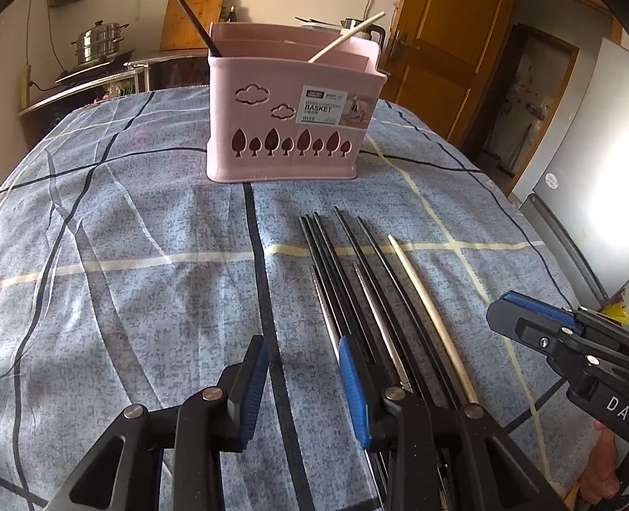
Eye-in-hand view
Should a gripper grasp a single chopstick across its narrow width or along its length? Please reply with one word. Width
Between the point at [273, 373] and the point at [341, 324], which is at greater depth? Probably the point at [341, 324].
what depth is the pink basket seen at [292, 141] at Roughly 8.7 in.
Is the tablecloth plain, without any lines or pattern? No, it is patterned.
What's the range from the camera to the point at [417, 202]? That's 10.0 in.
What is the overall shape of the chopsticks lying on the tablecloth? Long, thin and straight
